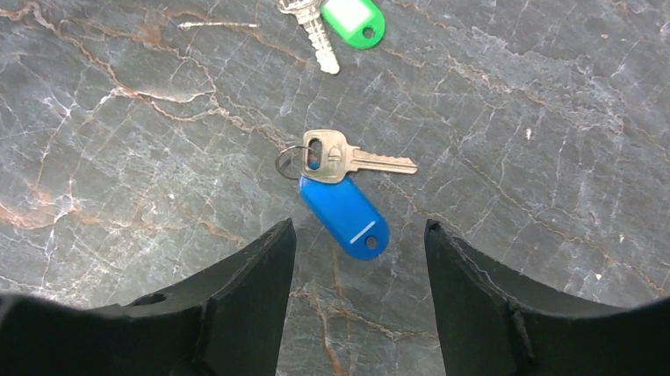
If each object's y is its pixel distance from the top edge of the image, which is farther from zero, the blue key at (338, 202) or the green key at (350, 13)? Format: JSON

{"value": "the blue key"}

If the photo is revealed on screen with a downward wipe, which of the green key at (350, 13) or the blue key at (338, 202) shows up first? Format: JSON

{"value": "the green key"}

